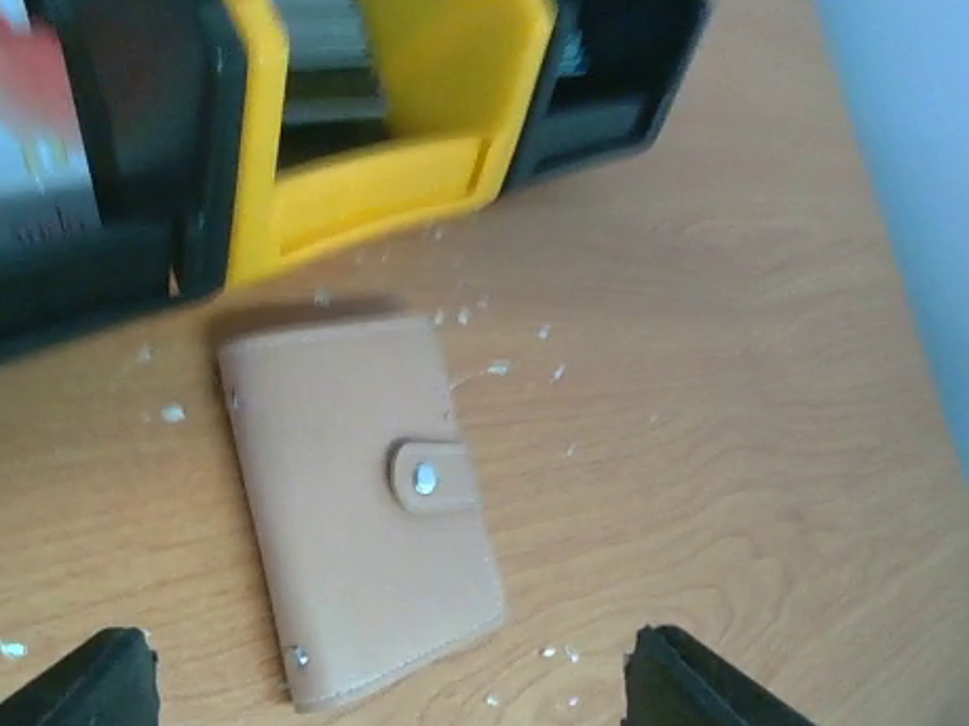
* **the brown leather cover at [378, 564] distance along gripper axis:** 12.3cm
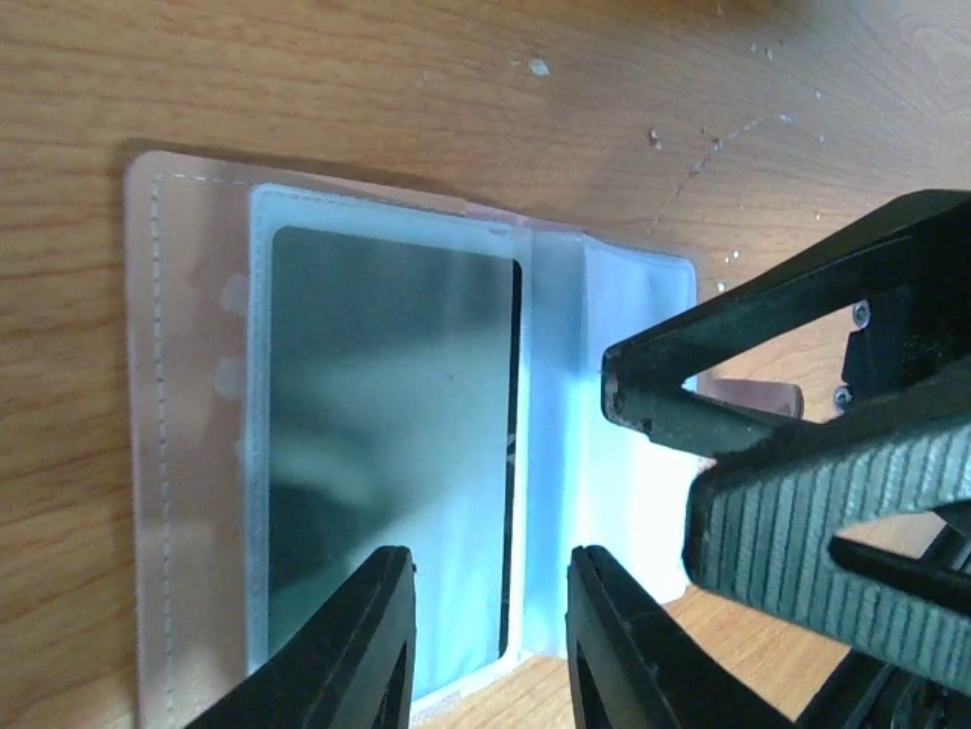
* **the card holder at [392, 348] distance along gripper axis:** 2.7cm
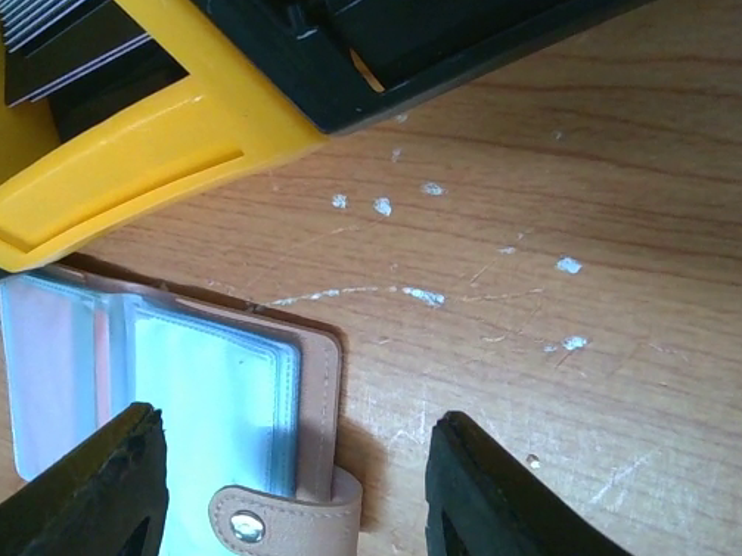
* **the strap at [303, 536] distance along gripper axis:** 2.8cm
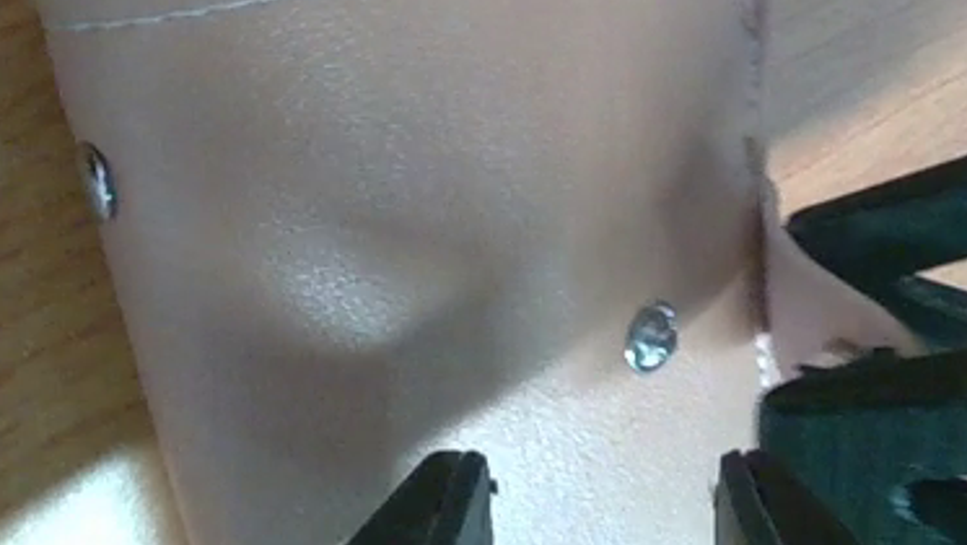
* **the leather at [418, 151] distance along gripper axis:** 1.3cm
